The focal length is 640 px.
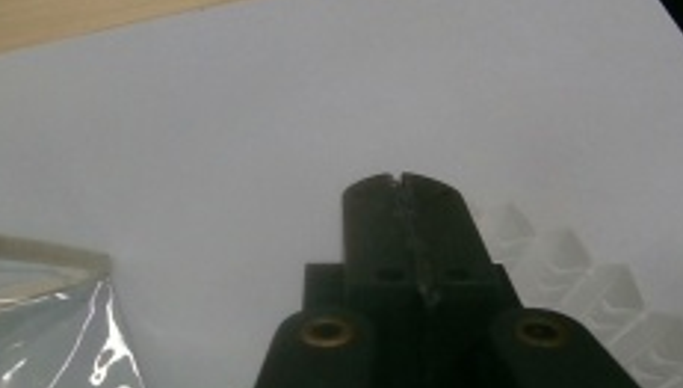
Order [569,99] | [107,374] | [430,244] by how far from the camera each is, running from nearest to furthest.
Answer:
[430,244], [107,374], [569,99]

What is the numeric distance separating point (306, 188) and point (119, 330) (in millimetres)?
140

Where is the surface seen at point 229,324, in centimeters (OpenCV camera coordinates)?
(-6.4, 7.4, 36.4)

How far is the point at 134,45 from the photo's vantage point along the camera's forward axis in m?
0.412

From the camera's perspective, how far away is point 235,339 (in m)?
0.361

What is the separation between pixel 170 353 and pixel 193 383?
0.021 m

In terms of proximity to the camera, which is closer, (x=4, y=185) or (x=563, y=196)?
(x=4, y=185)

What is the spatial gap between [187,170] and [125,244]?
5.9cm

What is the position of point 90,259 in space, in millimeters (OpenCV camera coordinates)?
(-133, 34, 338)

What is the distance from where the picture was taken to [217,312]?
0.364m

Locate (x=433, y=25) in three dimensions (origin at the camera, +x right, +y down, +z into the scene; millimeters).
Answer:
(70, -129, 491)

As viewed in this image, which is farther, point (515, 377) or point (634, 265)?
point (634, 265)

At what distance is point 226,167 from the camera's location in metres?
0.399

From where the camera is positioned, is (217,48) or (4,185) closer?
(4,185)

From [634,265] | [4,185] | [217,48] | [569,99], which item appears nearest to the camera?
[4,185]

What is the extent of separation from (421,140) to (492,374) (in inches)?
15.14

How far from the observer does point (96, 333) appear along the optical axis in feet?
1.119

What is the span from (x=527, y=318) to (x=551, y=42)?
488 mm

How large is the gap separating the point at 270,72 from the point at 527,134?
0.638 ft

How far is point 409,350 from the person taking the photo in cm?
8.1

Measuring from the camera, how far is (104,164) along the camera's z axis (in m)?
0.378

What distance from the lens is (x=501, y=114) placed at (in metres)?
0.476

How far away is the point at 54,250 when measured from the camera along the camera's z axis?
0.295 metres
